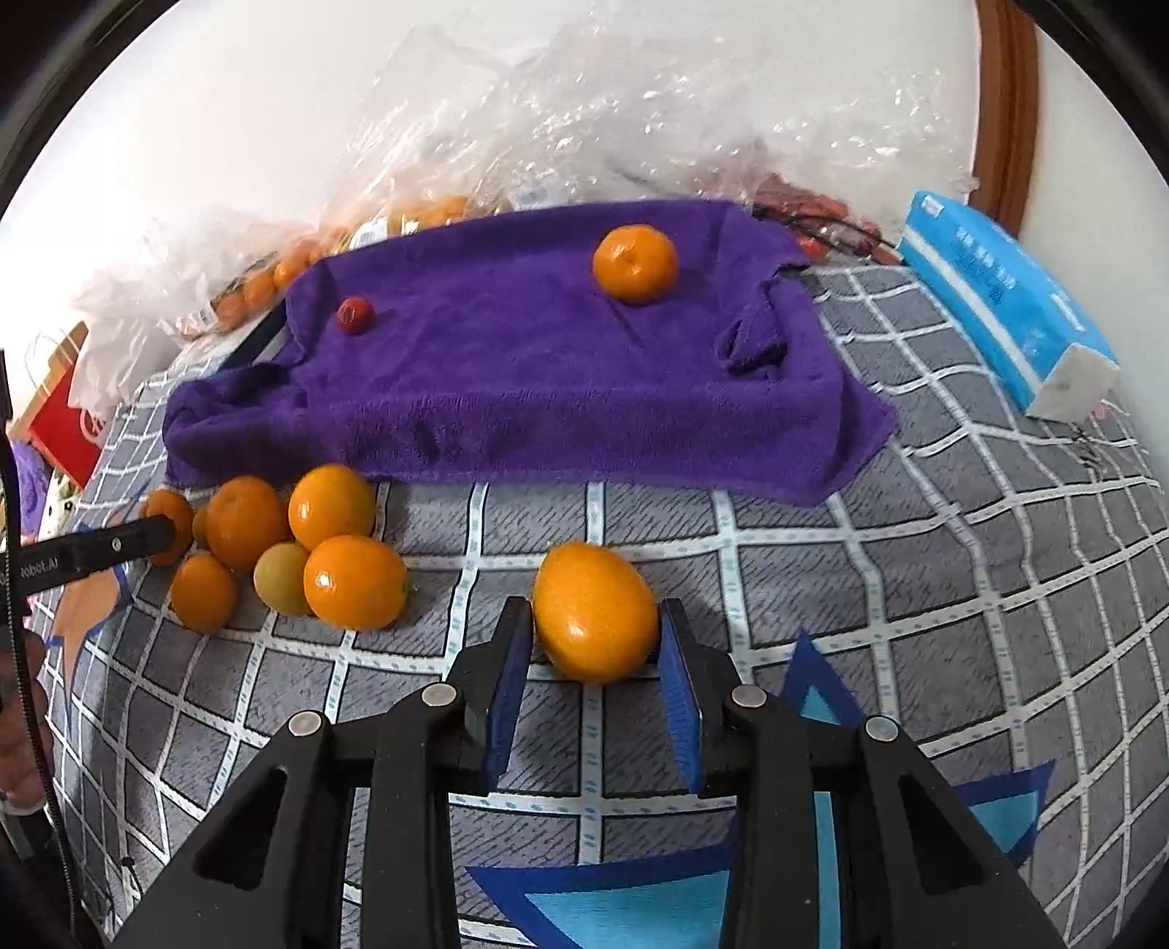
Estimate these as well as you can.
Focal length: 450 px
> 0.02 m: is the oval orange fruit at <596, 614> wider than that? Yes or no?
Yes
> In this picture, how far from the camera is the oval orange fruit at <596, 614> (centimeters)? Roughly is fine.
10 cm
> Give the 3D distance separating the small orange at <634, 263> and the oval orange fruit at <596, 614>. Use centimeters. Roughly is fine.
17 cm
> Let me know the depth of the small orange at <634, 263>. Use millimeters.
196 mm
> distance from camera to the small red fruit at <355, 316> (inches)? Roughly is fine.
9 in
